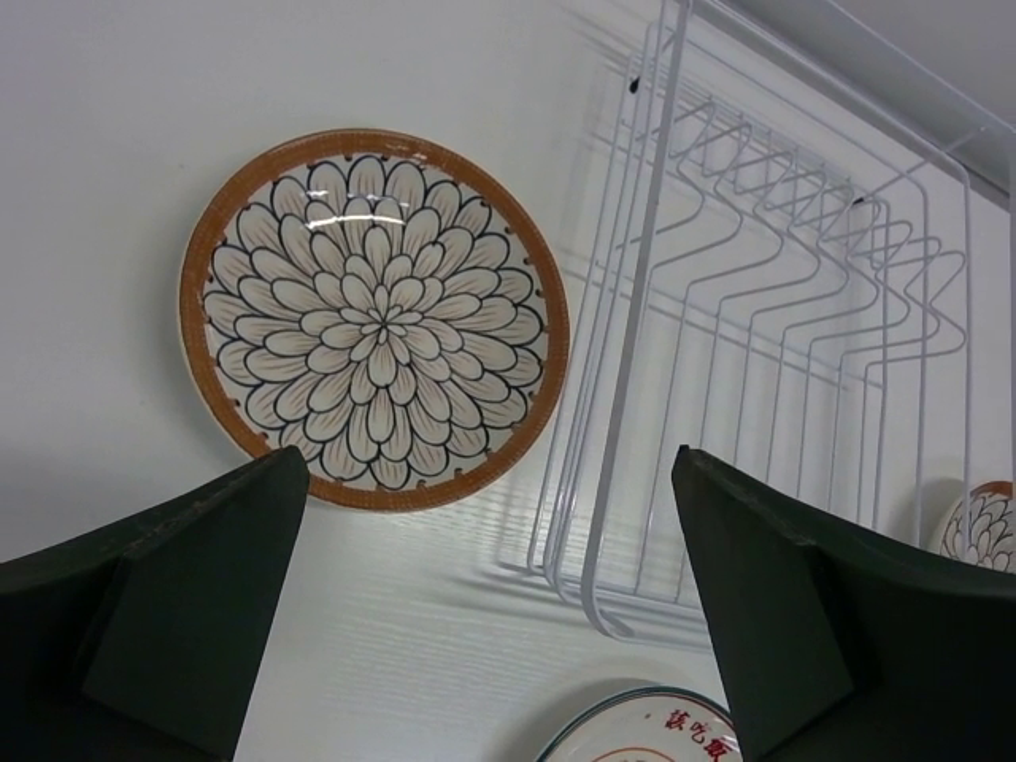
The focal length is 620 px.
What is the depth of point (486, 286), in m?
0.375
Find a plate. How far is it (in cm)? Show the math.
Location: (375, 313)
Endpoints: (207, 211), (543, 424)
Size in pixels = sqrt((543 - 207)^2 + (424 - 211)^2) = 398 px
Physical size ≈ 20.5 cm
Distance = focal length * physical size / size in pixels = 620 * 20.5 / 398 = 31.9 cm
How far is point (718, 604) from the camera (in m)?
0.117
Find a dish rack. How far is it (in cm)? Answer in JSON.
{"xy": [773, 313], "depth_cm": 48.7}
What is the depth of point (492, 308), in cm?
37.5
